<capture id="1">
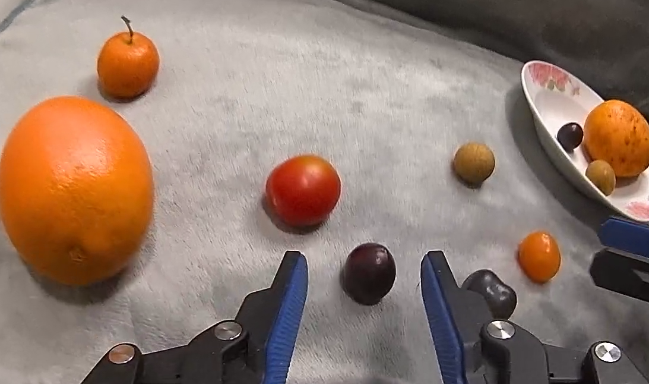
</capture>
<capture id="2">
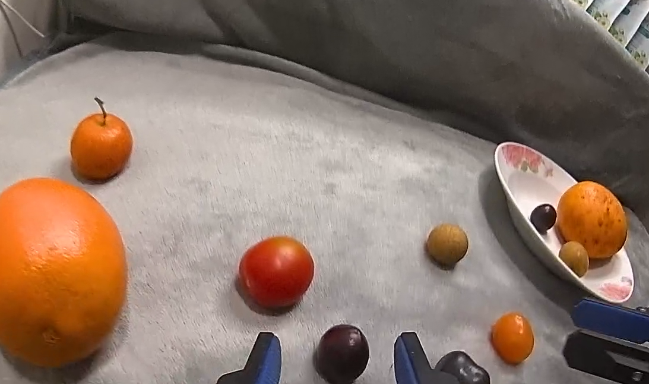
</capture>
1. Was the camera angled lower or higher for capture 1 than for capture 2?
lower
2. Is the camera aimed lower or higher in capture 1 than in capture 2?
lower
